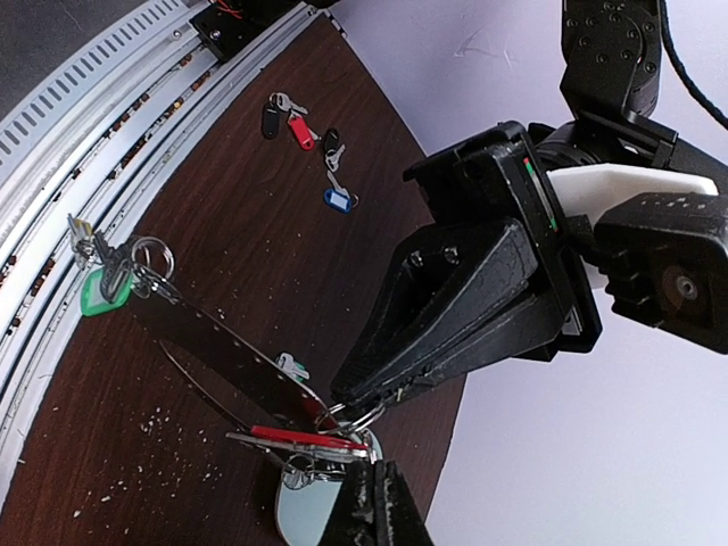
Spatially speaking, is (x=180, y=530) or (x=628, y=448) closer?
(x=180, y=530)

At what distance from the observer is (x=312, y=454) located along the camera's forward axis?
106mm

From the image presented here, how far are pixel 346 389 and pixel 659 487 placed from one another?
2.295 ft

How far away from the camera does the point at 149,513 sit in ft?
0.911

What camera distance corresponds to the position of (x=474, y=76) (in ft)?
2.005

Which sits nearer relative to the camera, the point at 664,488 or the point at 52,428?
the point at 52,428

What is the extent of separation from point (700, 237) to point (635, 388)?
2.354 feet

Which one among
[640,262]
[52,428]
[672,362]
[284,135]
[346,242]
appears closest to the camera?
[640,262]

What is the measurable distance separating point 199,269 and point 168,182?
0.296 feet

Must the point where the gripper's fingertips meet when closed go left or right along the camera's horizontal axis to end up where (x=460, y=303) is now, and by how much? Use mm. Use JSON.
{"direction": "right", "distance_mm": 26}

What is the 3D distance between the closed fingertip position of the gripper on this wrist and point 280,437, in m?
0.038

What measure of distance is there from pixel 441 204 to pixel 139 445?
12.99 inches

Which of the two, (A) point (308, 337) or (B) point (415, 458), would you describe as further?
(B) point (415, 458)

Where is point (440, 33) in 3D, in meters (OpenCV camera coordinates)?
(0.121, -0.398, 0.561)

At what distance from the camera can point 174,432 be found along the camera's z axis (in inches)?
12.40

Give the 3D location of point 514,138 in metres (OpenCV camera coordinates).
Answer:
(0.050, -0.046, 0.122)

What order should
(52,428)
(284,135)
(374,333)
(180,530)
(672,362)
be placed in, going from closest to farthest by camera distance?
(374,333)
(52,428)
(180,530)
(284,135)
(672,362)

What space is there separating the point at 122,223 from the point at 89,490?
0.797 ft

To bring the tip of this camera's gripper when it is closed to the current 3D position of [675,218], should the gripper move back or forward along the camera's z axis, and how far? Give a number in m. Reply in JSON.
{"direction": "back", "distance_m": 0.021}

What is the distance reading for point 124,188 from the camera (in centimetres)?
29.6

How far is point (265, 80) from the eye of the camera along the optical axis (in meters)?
0.427

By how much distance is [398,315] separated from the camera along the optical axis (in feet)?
0.475

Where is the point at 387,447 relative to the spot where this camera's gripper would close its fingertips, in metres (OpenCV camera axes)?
(0.028, 0.228, 0.479)

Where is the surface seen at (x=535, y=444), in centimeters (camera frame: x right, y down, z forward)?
(31.8, 33.4, 64.3)

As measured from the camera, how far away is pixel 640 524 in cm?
44.1

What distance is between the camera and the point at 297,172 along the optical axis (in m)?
0.465

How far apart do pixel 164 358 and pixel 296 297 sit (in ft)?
0.579
